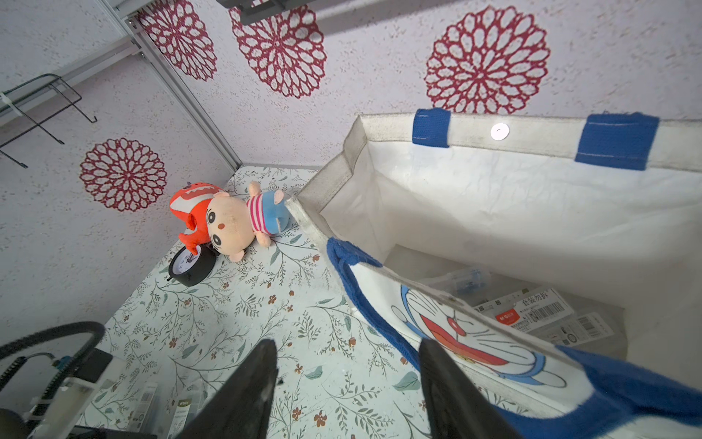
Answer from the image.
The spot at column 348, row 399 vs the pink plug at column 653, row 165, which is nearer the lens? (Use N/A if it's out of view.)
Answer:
N/A
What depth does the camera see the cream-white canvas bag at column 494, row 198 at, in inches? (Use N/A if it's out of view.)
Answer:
Approximately 9.8 inches.
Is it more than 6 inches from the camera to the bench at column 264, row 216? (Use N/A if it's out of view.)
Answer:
N/A
